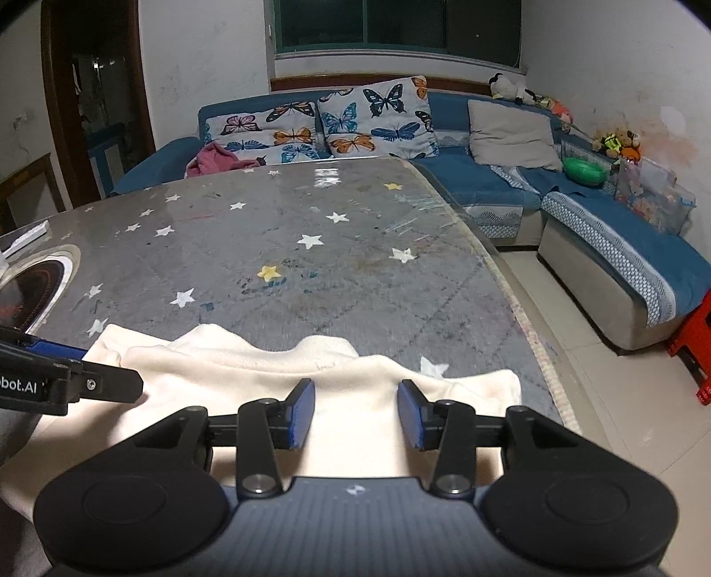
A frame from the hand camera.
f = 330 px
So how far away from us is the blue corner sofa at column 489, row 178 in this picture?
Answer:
1.44 m
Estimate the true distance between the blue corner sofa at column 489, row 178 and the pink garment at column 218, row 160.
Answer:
1.31 m
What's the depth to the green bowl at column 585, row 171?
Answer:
1.39 m
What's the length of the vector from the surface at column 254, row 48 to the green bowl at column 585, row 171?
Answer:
2.00 m
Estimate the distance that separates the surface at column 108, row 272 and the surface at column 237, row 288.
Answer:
0.18 m
